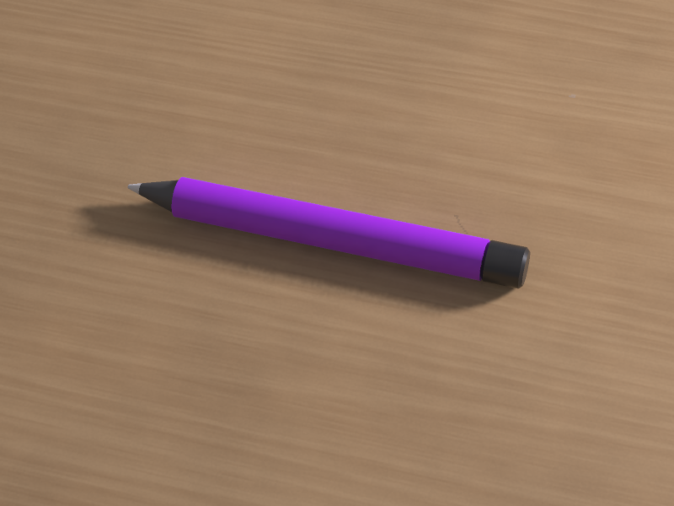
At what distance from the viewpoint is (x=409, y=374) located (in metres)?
0.476

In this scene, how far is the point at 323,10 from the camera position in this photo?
56.1 cm

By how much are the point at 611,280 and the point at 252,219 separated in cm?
10.8

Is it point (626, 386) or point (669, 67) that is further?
point (669, 67)

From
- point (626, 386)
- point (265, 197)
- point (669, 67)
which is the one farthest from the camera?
point (669, 67)

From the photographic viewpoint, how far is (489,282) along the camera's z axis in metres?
0.487

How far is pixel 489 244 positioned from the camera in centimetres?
48.6

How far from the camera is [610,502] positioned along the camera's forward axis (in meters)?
0.448

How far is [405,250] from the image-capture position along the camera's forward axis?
0.489 meters

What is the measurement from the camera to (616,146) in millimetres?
520

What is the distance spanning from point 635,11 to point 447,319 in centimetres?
13.8

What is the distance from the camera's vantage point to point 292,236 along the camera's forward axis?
0.498 m

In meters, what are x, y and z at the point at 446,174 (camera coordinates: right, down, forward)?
(0.034, -0.024, 0.517)

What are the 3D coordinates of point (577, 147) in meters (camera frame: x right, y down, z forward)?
(0.075, -0.033, 0.521)

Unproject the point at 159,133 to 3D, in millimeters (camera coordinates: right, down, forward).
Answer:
(-57, -38, 534)

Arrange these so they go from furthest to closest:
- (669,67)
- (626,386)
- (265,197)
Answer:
(669,67) → (265,197) → (626,386)

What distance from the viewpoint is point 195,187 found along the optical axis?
504 mm

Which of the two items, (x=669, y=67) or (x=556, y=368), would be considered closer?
(x=556, y=368)

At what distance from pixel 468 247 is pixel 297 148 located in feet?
0.238

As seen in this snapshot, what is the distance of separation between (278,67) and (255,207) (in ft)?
0.224

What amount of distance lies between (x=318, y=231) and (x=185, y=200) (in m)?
0.042
